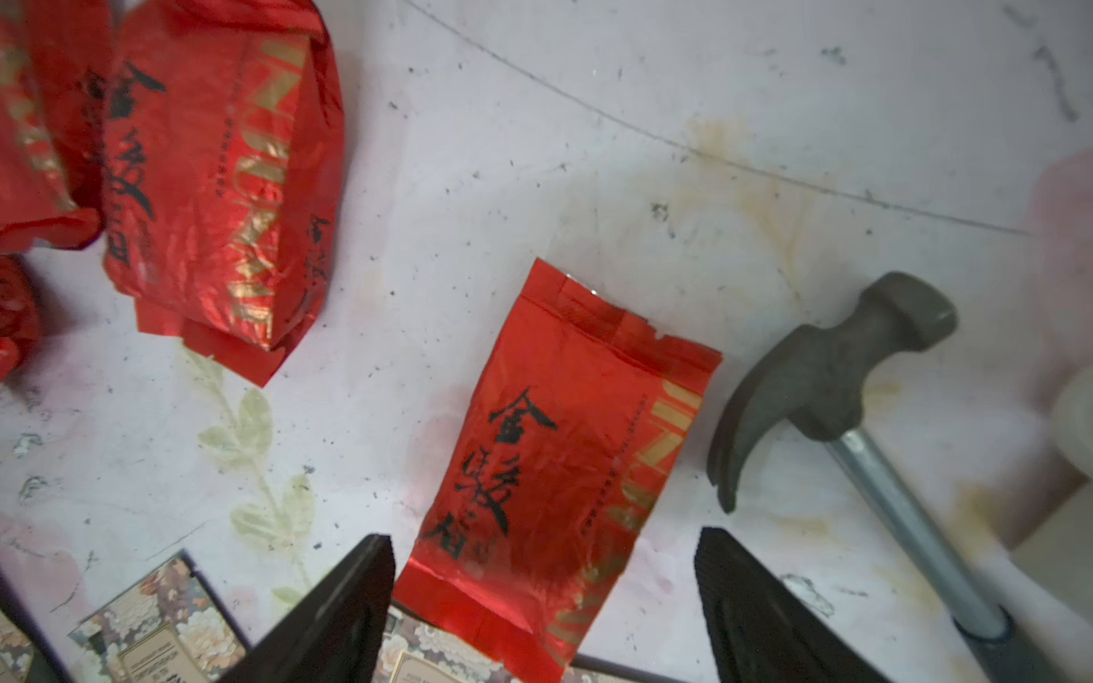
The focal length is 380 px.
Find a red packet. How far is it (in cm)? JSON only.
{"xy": [586, 402], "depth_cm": 9.4}
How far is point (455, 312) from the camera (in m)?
0.119
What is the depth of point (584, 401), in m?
0.094
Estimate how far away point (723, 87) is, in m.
0.097
